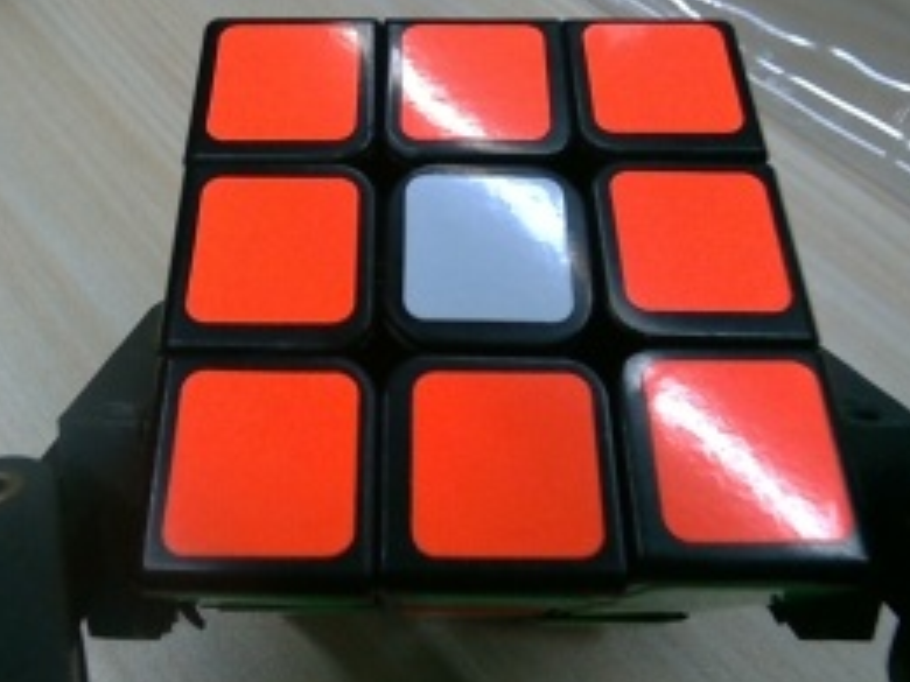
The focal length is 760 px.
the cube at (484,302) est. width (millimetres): 17
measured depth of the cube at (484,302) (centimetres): 6.8
